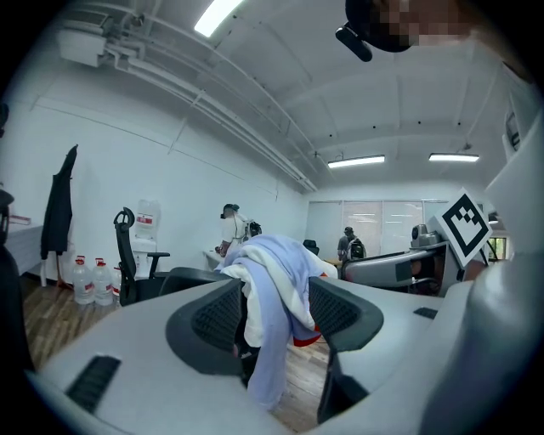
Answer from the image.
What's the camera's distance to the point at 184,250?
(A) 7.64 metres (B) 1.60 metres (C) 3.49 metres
B
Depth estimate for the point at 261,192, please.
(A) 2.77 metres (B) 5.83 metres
A
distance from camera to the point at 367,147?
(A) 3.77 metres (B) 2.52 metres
B
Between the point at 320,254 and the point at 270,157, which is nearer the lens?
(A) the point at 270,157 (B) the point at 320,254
A
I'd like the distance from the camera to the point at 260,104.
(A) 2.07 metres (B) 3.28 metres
A
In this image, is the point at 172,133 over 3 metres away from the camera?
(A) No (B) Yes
A
